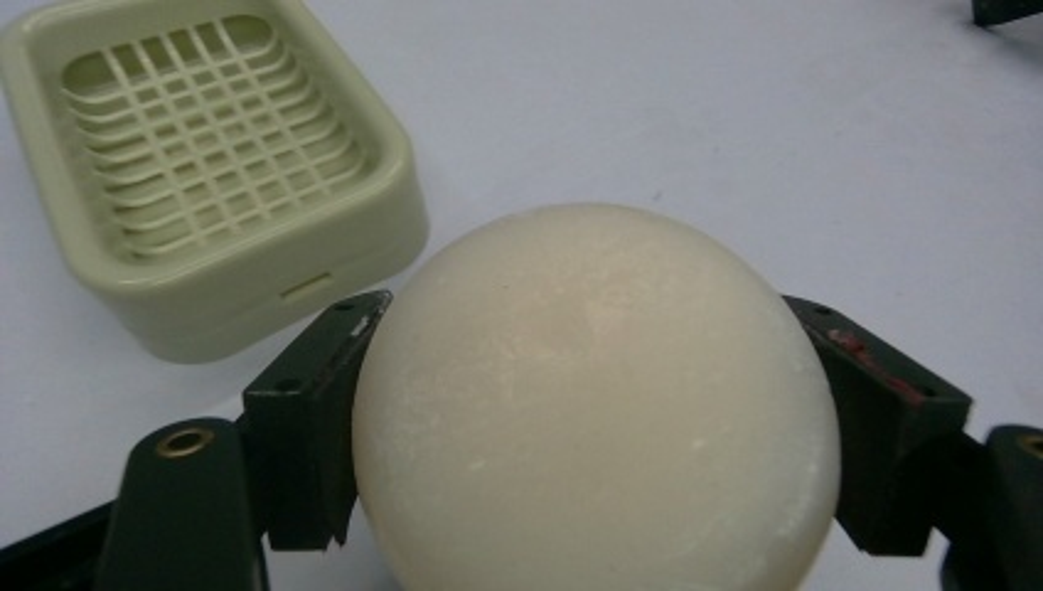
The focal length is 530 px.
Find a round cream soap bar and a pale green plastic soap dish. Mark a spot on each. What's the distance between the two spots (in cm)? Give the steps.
Round cream soap bar: at (596, 407), depth ≈ 6.4 cm
Pale green plastic soap dish: at (207, 173), depth ≈ 15.2 cm
Offset in the image plane ≈ 11.0 cm
Depth offset = 15.2 - 6.4 = 8.8 cm
Distance = √(offset in the image plane² + depth offset²) = √(11.0² + 8.8²) = 14.1 cm
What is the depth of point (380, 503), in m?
0.067
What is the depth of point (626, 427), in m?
0.064
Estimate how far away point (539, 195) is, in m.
0.180
